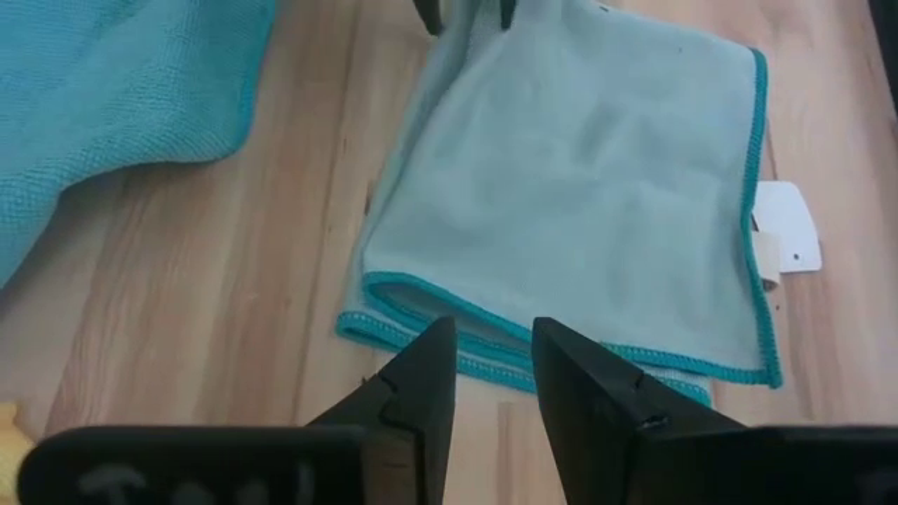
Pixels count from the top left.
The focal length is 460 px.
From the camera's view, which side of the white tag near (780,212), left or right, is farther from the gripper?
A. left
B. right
B
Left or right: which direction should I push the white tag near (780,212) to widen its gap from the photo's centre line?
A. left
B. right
B
